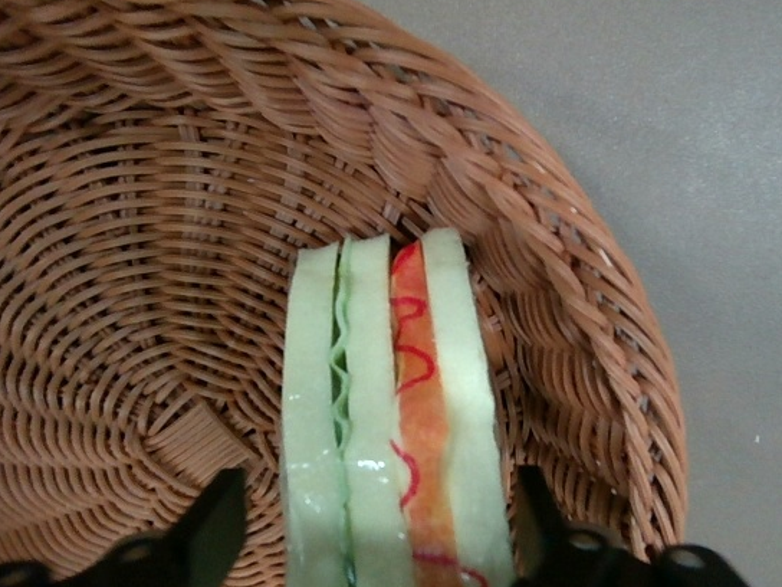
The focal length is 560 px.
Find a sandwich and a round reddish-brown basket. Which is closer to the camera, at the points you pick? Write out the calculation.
Sandwich: pixel (390, 399), depth ≈ 12.0 cm
Round reddish-brown basket: pixel (153, 183), depth ≈ 16.6 cm
Comparison: 12.0 < 16.6
Answer: sandwich
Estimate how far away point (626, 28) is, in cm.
16.3
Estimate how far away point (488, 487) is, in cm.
11.5
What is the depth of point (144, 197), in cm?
16.7
